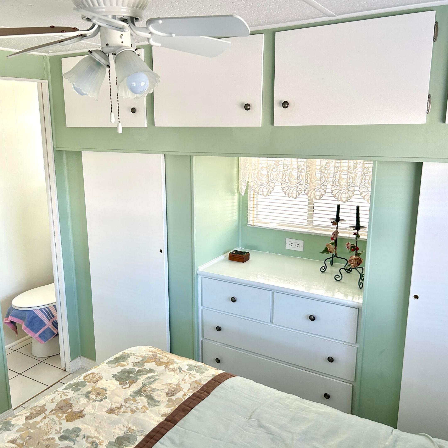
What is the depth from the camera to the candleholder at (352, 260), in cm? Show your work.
Edge pixels: (357, 229), (340, 280)
Physical size across the view ≈ 27.4 cm
Size in the image = √((357 - 340)² + (280 - 229)²) = 54 px
Focal length ≈ 450 px
Distance = focal length · physical size / size in the image = 450 · 27.4 / 54 = 228.3 cm
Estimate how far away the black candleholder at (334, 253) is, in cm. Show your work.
Edge pixels: (339, 221), (323, 272)
Physical size across the view ≈ 29.3 cm
Size in the image = √((339 - 323)² + (272 - 221)²) = 53 px
Distance = focal length · physical size / size in the image = 450 · 29.3 / 53 = 248.8 cm
